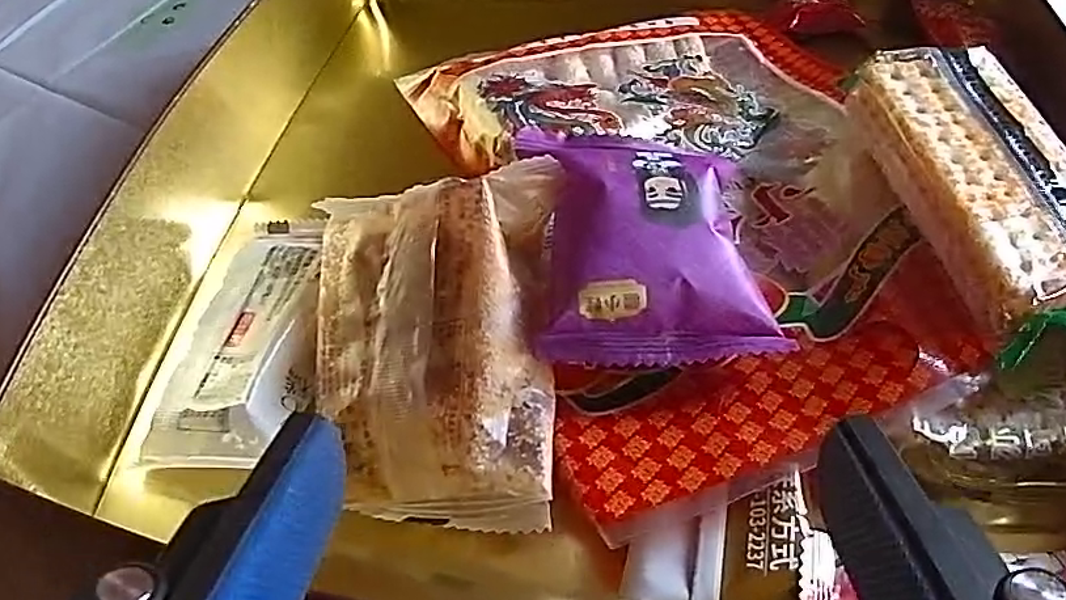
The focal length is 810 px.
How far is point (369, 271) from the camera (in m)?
0.187
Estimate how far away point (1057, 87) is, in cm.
23.1
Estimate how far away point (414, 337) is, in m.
0.170
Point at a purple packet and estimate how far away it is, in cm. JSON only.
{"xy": [644, 256], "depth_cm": 16.9}
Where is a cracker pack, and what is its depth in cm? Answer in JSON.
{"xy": [992, 177], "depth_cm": 18.2}
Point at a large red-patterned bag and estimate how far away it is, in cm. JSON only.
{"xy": [651, 92], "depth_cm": 25.8}
